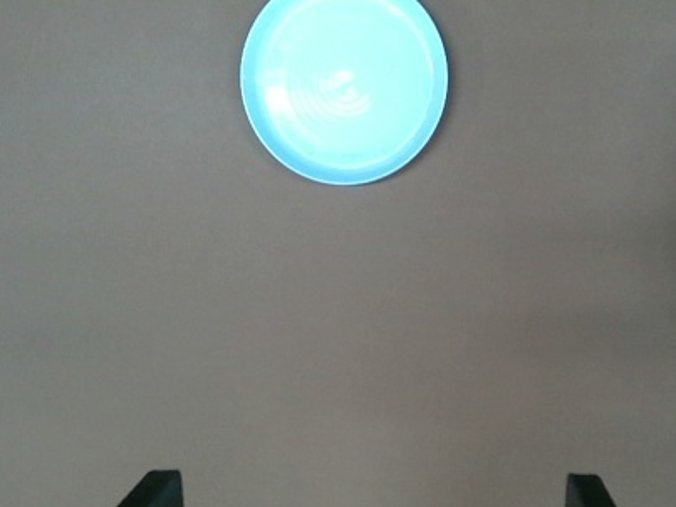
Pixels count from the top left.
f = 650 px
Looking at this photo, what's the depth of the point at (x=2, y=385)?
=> 70.8 cm
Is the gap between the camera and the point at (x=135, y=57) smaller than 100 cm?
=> yes
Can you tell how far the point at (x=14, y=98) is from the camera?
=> 65.6 cm
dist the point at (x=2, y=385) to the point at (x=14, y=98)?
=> 29.0 cm
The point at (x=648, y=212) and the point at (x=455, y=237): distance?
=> 17.8 cm
